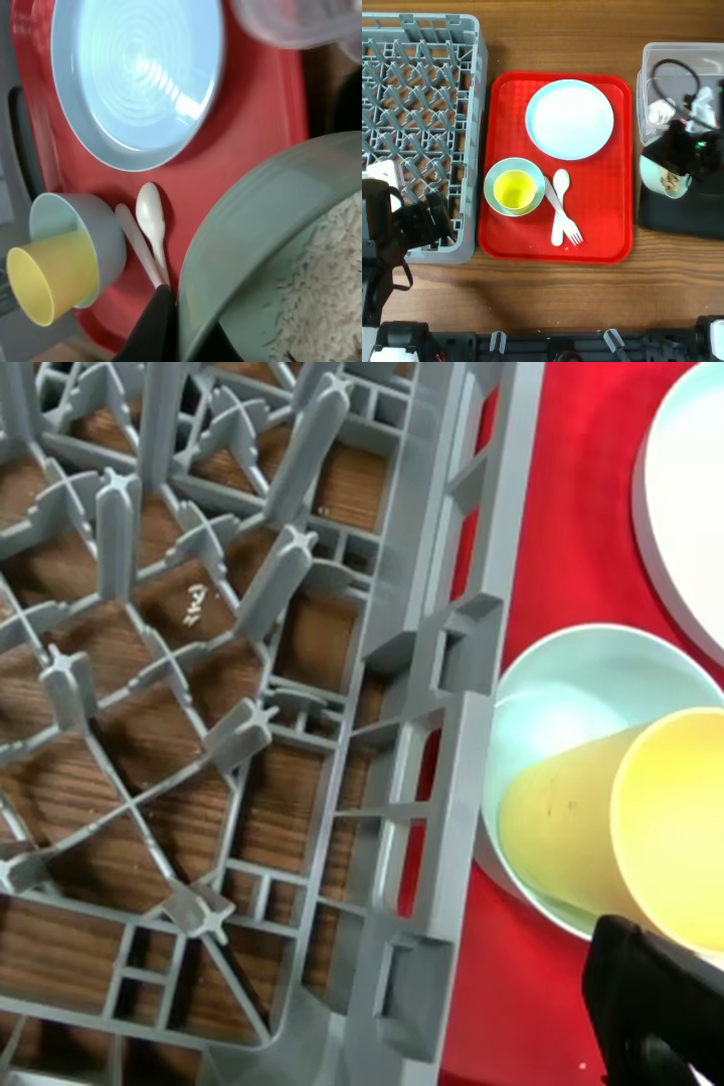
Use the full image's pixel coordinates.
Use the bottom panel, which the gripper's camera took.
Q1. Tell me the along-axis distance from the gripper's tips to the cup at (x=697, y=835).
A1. ~0.121 metres

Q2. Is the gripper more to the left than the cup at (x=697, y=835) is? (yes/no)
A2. yes

